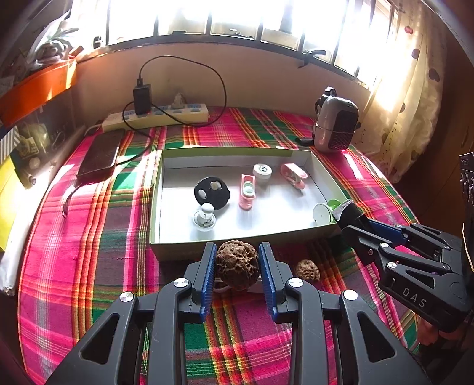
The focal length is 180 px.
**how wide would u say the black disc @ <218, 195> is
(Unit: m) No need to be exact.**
0.04

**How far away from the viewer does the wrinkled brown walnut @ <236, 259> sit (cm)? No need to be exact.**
10

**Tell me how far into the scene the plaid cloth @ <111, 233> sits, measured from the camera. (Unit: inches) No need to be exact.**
7

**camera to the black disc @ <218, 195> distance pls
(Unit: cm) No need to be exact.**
21

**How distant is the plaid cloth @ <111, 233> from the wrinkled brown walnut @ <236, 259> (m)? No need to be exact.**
0.16

